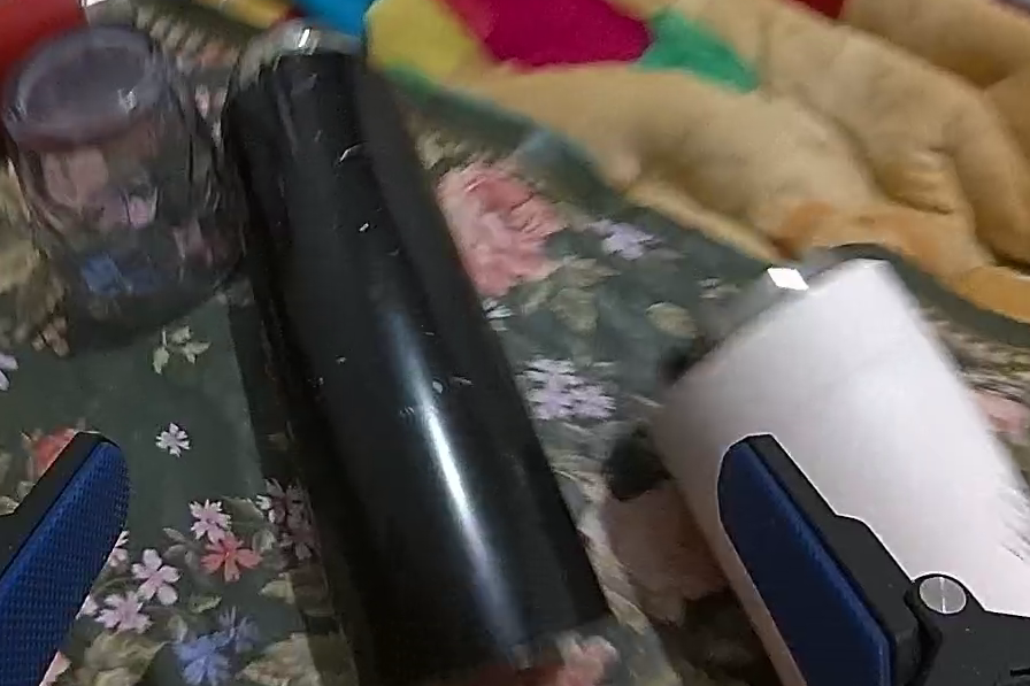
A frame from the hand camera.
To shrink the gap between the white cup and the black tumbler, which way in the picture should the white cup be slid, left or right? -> left
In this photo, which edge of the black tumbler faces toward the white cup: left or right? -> right
